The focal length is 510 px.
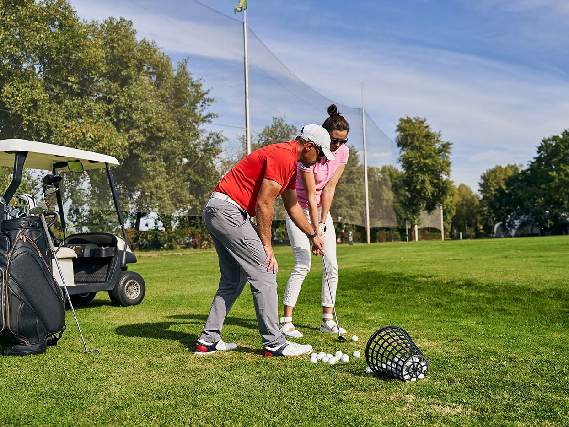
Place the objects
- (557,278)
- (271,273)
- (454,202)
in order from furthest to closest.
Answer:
(454,202) → (557,278) → (271,273)

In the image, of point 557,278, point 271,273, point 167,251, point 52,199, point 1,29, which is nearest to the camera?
point 271,273

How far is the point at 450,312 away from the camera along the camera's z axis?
5794 mm

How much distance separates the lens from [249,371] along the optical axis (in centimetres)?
332

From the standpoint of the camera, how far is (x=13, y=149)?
557 centimetres

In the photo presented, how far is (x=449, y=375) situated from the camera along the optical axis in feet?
10.2

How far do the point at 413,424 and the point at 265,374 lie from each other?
1.15m

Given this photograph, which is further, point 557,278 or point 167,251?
point 167,251

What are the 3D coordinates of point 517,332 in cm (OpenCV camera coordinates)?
(206, 105, 455)

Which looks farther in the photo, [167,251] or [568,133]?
[568,133]

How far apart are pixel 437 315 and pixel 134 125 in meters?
18.5

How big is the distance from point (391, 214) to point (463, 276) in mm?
29924

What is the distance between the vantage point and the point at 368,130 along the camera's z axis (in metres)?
33.3

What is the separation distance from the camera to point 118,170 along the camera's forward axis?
68.4 feet

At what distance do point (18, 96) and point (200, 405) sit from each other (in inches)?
704

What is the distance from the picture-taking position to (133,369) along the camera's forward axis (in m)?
3.41

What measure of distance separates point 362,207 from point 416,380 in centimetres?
3075

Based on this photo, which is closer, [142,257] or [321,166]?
[321,166]

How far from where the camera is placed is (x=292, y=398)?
108 inches

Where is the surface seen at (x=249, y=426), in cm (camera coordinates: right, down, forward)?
(-16, 98, 237)

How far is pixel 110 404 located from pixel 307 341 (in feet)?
6.39

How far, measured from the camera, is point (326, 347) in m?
4.05

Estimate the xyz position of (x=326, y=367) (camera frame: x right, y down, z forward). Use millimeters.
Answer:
(281, 1020, 3402)
